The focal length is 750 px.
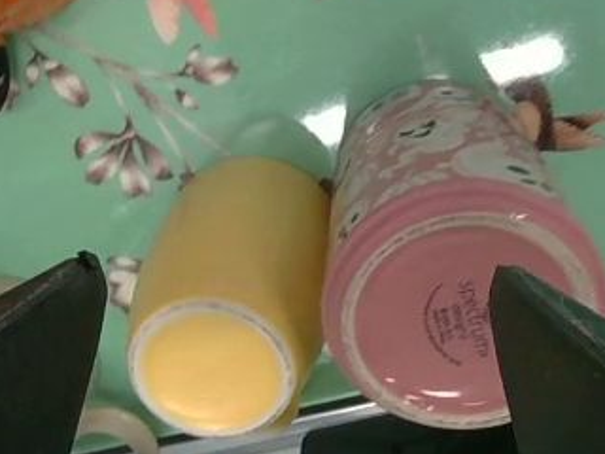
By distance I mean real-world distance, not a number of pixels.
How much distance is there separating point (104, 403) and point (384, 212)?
0.763 ft

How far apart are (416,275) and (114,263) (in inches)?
7.34

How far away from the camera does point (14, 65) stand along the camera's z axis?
320 mm

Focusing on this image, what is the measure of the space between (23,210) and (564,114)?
24.7cm

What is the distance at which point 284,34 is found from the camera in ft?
0.995

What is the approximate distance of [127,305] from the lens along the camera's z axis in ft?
1.198

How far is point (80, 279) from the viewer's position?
0.456ft

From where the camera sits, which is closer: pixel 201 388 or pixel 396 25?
pixel 201 388

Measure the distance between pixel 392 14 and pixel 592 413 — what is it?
22.9cm

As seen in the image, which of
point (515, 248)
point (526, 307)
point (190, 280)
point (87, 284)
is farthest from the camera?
point (190, 280)

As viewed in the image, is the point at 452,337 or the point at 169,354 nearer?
the point at 452,337

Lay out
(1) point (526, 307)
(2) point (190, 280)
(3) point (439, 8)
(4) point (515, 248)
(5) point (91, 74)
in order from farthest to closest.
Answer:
(5) point (91, 74) > (3) point (439, 8) > (2) point (190, 280) > (4) point (515, 248) > (1) point (526, 307)

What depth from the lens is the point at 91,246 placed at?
1.161 feet

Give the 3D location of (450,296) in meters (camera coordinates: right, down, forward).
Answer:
(0.044, 0.020, 0.219)

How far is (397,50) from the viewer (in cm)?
30.1

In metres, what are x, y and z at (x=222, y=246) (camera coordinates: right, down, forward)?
(-0.028, 0.007, 0.260)

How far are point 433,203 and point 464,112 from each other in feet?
0.233

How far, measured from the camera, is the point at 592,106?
30.4 cm

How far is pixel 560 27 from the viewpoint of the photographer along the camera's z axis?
0.292 meters

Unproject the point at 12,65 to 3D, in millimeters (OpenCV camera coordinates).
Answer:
(-125, -70, 320)

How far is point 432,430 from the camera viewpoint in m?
0.377

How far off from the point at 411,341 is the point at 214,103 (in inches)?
5.73

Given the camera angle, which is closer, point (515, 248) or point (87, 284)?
point (87, 284)
